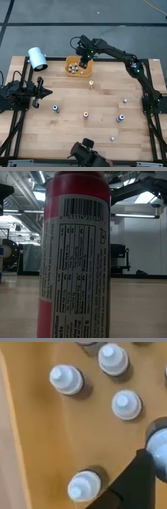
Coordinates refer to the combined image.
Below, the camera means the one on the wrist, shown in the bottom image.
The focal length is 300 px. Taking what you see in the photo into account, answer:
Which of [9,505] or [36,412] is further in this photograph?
[9,505]

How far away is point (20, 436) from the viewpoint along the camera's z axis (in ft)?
0.57

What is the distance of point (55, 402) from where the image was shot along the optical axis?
21.7cm

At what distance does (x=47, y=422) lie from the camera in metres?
0.21

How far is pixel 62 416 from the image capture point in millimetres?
218

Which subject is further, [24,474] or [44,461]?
[44,461]

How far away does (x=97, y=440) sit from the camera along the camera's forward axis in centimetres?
21.1

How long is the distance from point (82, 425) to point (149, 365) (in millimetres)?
63

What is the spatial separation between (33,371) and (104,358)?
5.5cm

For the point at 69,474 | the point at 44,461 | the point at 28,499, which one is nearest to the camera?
the point at 28,499

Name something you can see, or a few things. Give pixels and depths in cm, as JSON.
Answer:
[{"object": "bin", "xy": [41, 438], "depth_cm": 19.6}]

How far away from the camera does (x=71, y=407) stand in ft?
0.71

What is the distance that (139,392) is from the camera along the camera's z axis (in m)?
0.20

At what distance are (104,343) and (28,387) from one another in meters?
0.06

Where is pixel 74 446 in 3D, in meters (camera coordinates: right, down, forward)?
(-0.005, 0.014, 0.216)

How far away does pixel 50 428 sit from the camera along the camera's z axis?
210 millimetres

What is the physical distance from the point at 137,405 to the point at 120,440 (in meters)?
0.04

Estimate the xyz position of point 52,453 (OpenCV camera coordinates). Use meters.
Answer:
(-0.019, 0.018, 0.205)
